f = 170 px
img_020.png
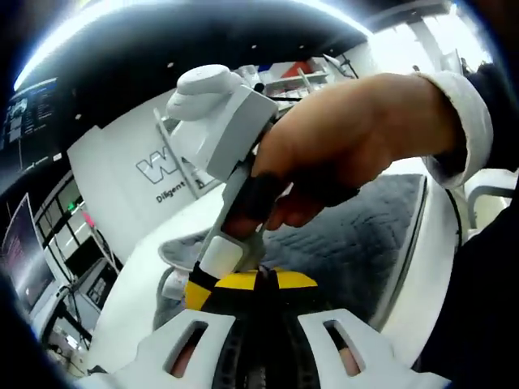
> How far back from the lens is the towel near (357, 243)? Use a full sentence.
The towel near (357, 243) sits 5.6 inches from the camera.
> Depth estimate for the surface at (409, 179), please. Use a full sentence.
The depth of the surface at (409, 179) is 6.6 inches.
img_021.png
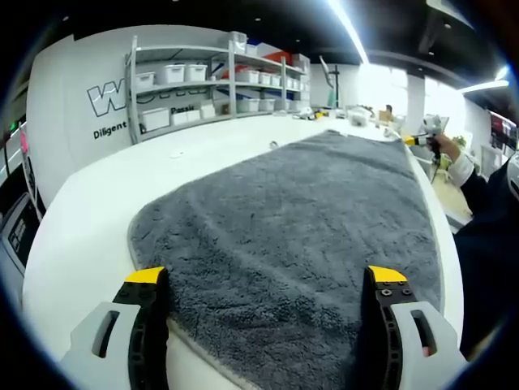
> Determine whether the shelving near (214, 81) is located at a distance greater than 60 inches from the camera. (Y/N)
Y
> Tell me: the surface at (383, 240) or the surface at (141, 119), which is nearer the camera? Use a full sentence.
Measured from the camera, the closer of the surface at (383, 240) and the surface at (141, 119) is the surface at (383, 240).
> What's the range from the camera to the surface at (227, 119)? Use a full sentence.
Along the camera's viewing axis, the surface at (227, 119) is 102.2 inches out.
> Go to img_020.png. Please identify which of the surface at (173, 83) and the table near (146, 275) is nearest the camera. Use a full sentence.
Of the surface at (173, 83) and the table near (146, 275), nearest the camera position is the table near (146, 275).
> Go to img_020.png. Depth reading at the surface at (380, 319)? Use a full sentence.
The camera depth at the surface at (380, 319) is 2.8 inches.
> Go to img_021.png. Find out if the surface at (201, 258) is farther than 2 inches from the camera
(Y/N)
Y
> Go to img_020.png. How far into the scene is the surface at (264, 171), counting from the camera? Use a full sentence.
Along the camera's viewing axis, the surface at (264, 171) is 3.8 inches out.
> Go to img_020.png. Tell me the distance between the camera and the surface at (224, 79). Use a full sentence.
The picture puts the surface at (224, 79) at a depth of 3.6 inches.
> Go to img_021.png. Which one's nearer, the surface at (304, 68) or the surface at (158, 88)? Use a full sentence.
In the depth comparison of the surface at (304, 68) and the surface at (158, 88), the closer one is the surface at (158, 88).
